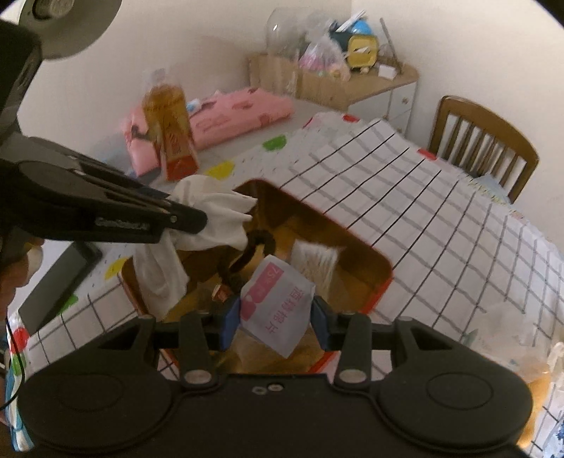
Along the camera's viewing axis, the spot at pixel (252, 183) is 28.8 cm out.
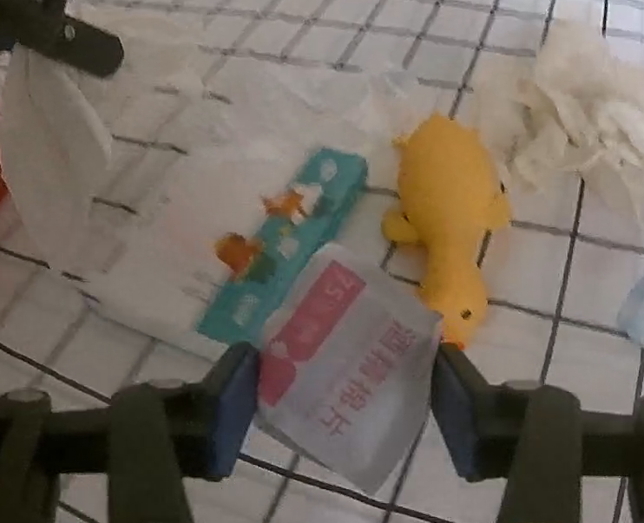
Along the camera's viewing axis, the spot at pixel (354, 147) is 31.6 cm out.
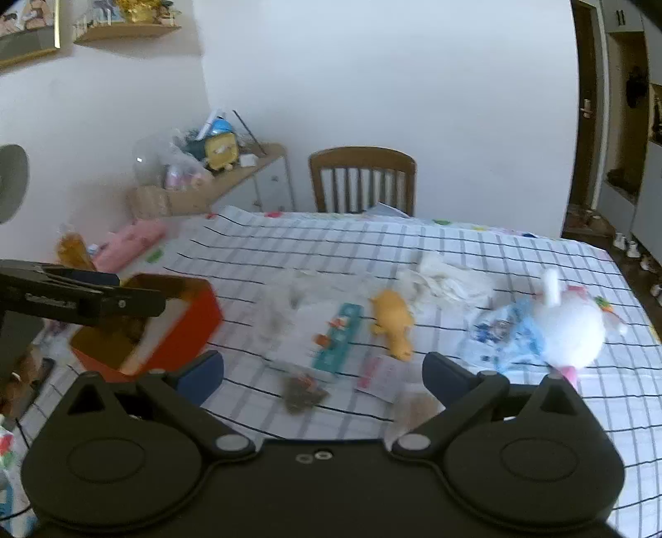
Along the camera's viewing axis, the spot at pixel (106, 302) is 15.1 cm out.
